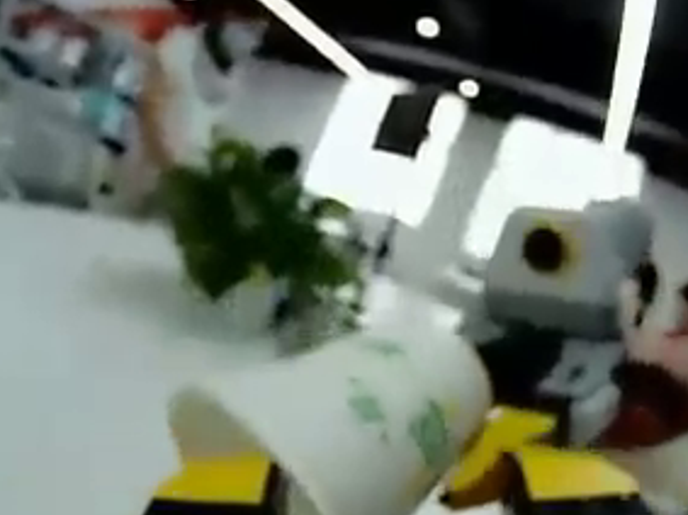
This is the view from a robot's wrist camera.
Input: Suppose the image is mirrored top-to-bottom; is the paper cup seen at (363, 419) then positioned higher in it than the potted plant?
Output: Yes.
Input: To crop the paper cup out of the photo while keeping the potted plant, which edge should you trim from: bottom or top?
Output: Bottom.
